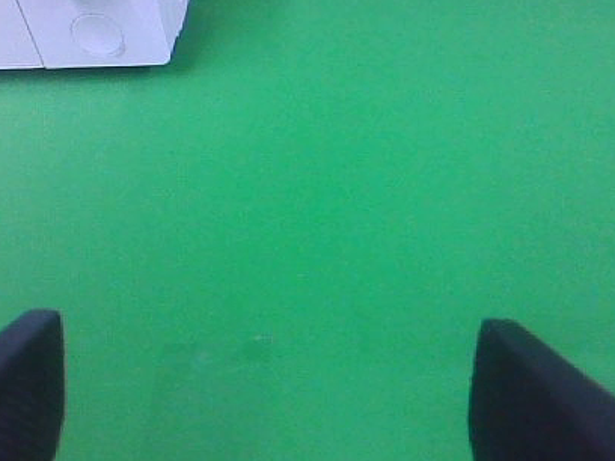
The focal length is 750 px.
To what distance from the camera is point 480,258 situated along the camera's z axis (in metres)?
0.431

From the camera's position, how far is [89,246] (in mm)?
446

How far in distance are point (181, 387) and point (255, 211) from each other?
0.117 metres

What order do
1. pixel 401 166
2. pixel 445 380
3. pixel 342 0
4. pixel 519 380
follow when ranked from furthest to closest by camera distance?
pixel 342 0
pixel 401 166
pixel 445 380
pixel 519 380

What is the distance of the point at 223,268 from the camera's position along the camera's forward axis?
43.4 centimetres

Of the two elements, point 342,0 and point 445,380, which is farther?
point 342,0

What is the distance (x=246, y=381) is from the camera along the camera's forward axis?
15.45 inches

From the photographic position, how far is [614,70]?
1.691 ft

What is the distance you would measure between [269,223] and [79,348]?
0.420 feet

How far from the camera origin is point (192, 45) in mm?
551

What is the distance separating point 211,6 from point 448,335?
0.325 meters

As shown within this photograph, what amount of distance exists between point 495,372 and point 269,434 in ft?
0.908

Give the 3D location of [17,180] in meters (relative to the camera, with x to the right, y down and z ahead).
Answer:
(-0.187, -0.033, 0.480)

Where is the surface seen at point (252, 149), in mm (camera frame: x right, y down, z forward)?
(-36, -53, 487)

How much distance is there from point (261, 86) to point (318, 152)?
0.075 meters

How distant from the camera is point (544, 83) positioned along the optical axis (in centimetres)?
51.1

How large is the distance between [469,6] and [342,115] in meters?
0.147

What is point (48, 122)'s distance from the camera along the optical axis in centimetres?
51.0

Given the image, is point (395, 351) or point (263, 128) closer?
point (395, 351)

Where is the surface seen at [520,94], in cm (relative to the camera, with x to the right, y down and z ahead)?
(14.2, -9.1, 50.6)

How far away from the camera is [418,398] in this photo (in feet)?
1.260

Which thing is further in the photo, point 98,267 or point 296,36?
point 296,36

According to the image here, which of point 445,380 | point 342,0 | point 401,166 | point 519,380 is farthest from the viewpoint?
point 342,0
